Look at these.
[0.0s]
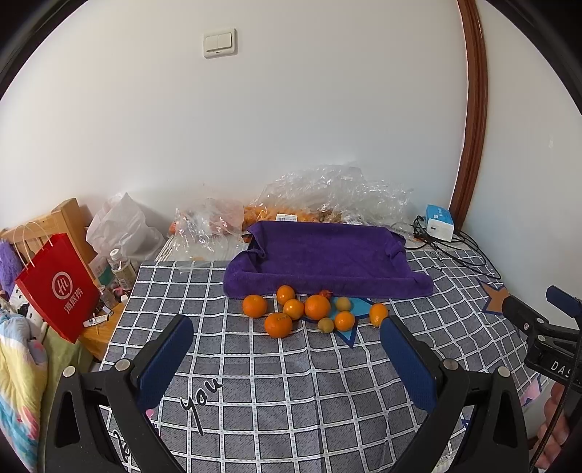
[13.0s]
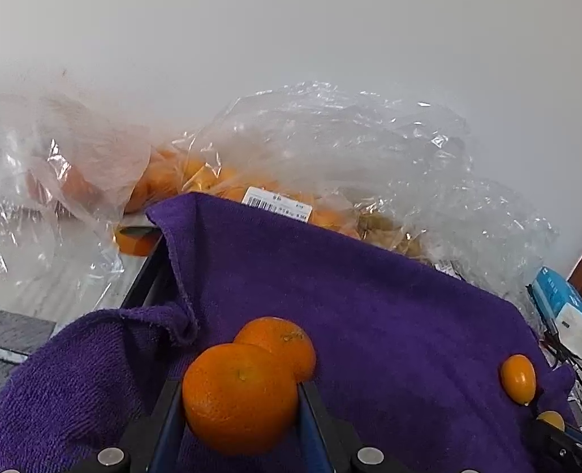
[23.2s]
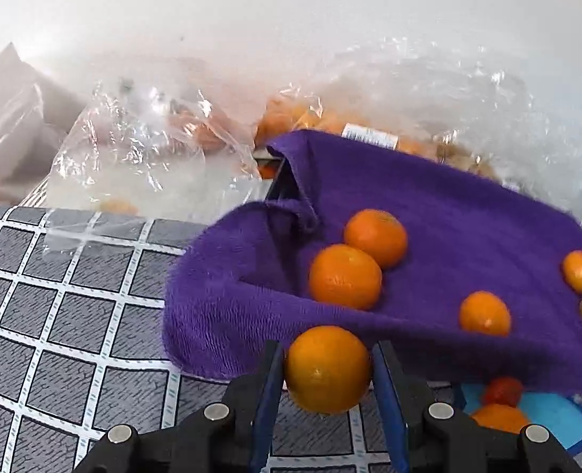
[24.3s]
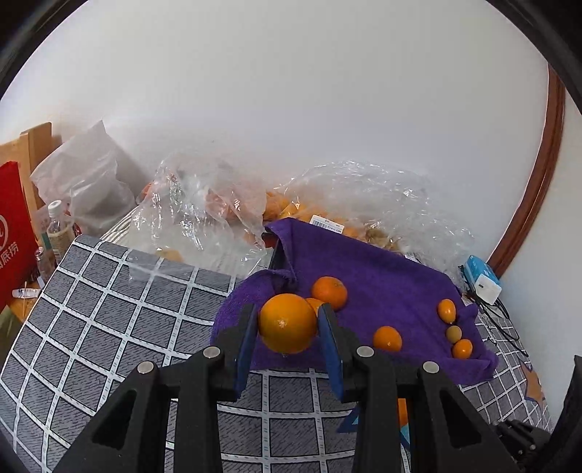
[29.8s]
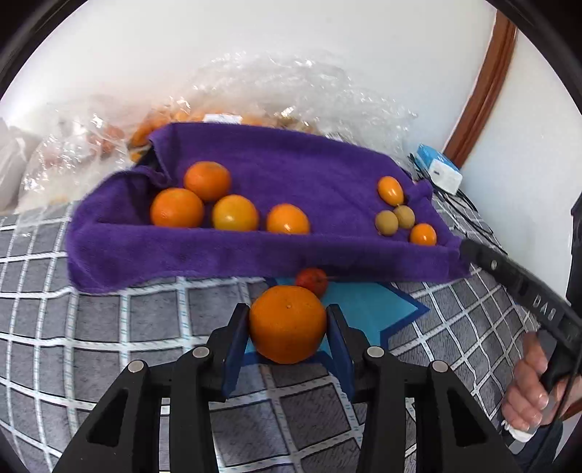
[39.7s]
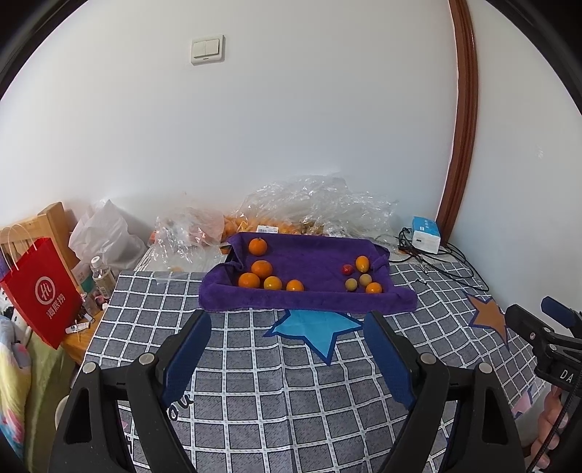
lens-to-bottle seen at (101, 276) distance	41.2 cm
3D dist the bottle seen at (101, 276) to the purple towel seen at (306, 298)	49.9 cm
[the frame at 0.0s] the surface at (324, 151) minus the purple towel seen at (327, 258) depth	10.5 cm
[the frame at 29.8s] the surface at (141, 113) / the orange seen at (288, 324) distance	31.5 cm
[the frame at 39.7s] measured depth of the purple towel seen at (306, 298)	36.9 cm
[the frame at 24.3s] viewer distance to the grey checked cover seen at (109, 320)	14.7 cm
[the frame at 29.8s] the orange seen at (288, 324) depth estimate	9.9 cm
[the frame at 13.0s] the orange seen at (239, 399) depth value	9.3 cm
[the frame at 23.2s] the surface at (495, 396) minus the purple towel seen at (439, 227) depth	-13.0 cm
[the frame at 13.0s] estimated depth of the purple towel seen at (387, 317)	25.5 cm
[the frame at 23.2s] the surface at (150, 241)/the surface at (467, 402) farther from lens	the surface at (150, 241)
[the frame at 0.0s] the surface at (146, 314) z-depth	33.0 cm
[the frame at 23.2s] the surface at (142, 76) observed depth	25.7 cm
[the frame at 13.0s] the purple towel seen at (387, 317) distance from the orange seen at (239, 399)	18.5 cm
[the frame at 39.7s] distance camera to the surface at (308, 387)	25.4 cm
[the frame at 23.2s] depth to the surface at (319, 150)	28.9 cm
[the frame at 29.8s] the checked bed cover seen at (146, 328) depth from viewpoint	10.9 cm
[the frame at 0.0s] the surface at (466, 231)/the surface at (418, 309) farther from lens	the surface at (466, 231)
